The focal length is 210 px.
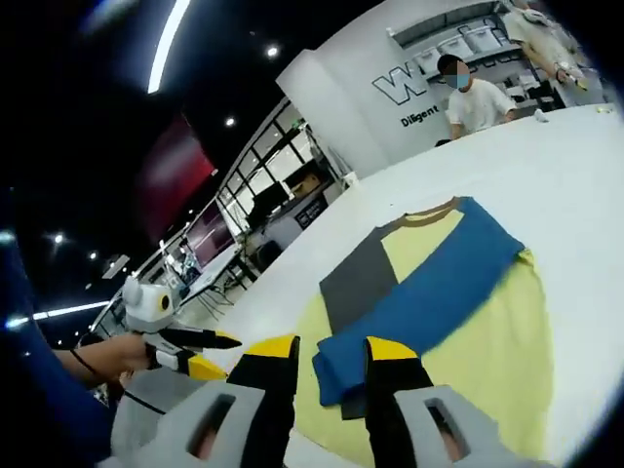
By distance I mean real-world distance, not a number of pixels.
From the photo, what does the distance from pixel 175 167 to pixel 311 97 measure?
2498 millimetres

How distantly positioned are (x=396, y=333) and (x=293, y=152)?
4.43 m

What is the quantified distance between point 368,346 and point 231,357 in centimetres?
40.8

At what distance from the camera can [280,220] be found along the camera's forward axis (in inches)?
102.11

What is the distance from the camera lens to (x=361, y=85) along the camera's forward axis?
83.32 inches

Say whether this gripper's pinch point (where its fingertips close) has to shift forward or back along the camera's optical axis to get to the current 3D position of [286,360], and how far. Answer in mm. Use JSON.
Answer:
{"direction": "back", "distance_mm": 50}

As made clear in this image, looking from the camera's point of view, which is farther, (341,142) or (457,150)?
(341,142)

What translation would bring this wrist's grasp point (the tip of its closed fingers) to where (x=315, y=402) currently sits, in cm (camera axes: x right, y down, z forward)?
(-2.1, 12.6, 6.2)

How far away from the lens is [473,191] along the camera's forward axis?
351 mm

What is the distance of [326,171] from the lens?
2825mm

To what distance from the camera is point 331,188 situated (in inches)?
110.25

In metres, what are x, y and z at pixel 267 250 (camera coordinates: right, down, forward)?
(-0.809, 0.054, 2.900)

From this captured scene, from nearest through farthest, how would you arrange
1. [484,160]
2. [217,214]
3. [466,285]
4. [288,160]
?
[466,285]
[484,160]
[217,214]
[288,160]

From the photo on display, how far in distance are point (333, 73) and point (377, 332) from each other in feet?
9.81

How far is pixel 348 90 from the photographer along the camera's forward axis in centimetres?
217.3

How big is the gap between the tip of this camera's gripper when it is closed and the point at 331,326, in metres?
0.18

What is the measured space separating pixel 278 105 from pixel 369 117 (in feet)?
7.12

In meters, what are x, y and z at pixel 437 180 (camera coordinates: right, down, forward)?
(0.332, -0.192, 0.519)

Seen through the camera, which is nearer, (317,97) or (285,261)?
(285,261)

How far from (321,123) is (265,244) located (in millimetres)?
1916

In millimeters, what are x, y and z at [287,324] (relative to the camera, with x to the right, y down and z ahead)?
(-71, 151, 376)

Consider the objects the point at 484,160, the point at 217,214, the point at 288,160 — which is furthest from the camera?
the point at 288,160

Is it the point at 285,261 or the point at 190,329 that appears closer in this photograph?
the point at 190,329

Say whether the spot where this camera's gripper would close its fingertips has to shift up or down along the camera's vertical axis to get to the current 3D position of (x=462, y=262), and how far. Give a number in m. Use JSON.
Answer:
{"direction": "up", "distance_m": 0.034}

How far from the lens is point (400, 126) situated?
2.27 m

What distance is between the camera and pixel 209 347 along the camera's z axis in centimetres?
29.7

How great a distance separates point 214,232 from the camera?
0.86 metres
